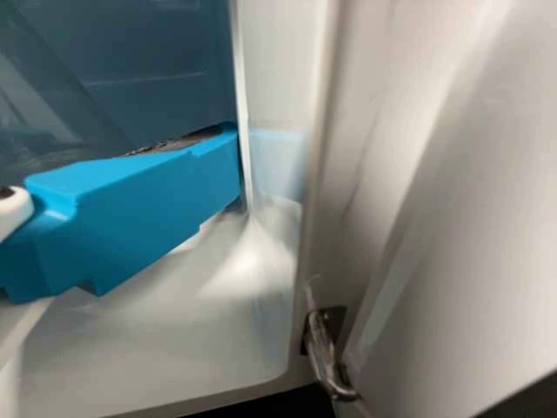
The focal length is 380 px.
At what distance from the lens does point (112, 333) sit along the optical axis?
155 millimetres

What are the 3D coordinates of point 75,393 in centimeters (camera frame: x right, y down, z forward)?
(-7.3, 6.7, 14.1)

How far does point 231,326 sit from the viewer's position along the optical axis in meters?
0.156

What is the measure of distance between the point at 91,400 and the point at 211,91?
0.195 meters

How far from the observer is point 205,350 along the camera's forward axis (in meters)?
0.150

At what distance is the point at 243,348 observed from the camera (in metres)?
0.150

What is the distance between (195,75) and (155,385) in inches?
7.84

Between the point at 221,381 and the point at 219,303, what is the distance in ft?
0.101

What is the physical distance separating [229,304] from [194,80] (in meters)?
0.168

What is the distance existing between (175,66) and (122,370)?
7.65 inches

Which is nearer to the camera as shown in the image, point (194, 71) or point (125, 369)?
point (125, 369)

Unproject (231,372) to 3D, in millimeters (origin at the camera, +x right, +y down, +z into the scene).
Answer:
(-16, 62, 145)

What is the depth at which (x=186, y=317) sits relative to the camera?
0.520 feet

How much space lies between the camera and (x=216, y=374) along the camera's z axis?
0.145 metres

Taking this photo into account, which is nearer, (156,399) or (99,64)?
(156,399)

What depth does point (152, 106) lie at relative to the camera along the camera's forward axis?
256 millimetres

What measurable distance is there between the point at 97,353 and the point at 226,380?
53 millimetres

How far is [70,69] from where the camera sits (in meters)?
0.241

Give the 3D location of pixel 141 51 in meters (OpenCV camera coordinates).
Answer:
(-0.087, -0.102, 0.248)

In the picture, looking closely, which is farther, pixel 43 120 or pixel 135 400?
pixel 43 120

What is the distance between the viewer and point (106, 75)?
24.9cm
